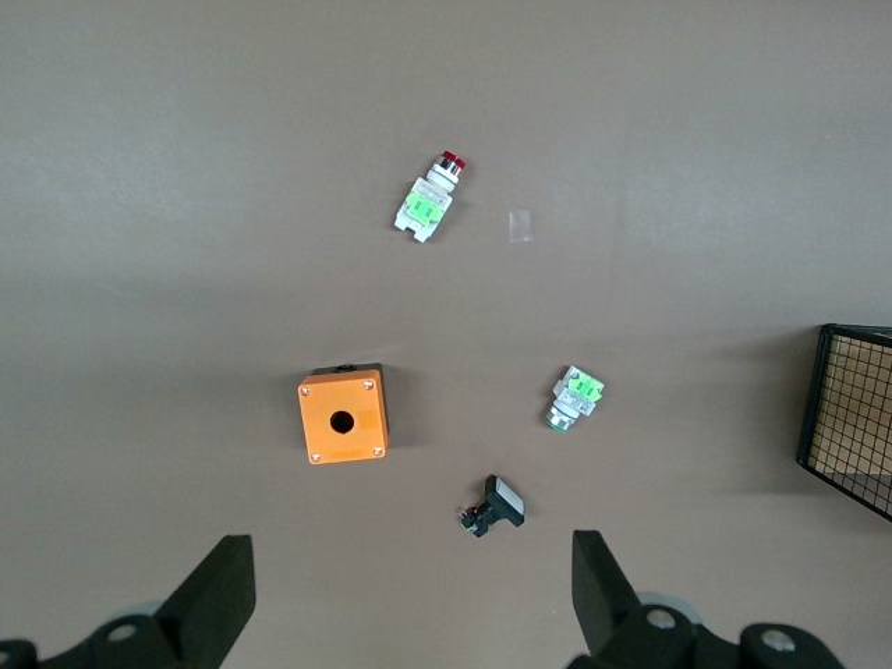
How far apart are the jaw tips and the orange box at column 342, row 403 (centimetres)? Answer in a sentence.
Right now, the orange box at column 342, row 403 is 33.7 cm from the gripper tips.
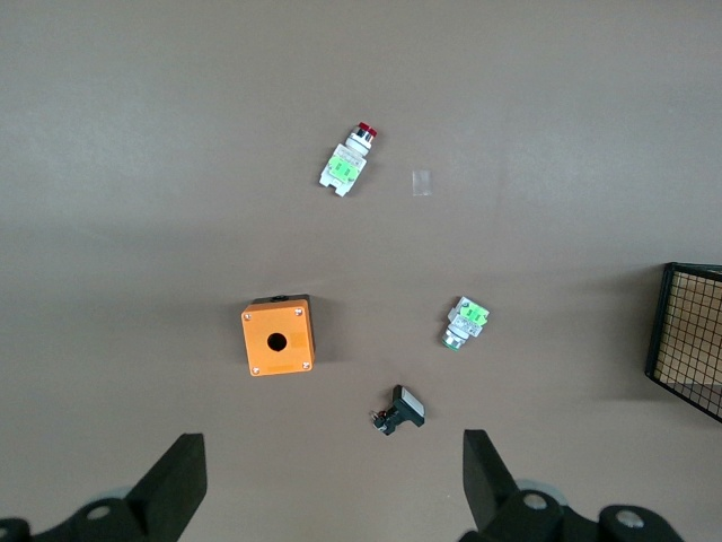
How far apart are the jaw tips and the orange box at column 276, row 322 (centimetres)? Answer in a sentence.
Right now, the orange box at column 276, row 322 is 33.6 cm from the gripper tips.
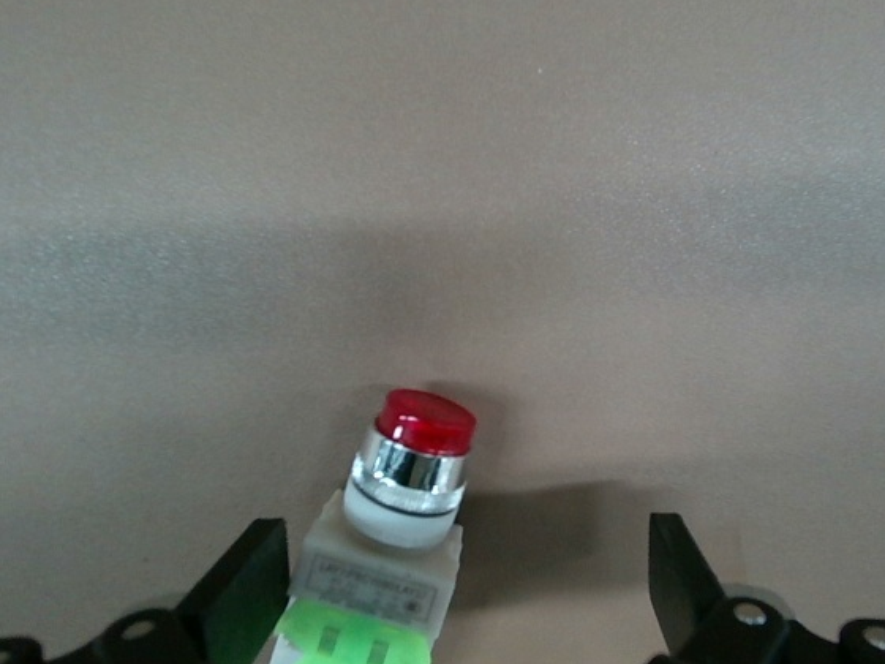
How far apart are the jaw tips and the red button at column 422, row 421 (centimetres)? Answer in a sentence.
Right now, the red button at column 422, row 421 is 4.0 cm from the gripper tips.
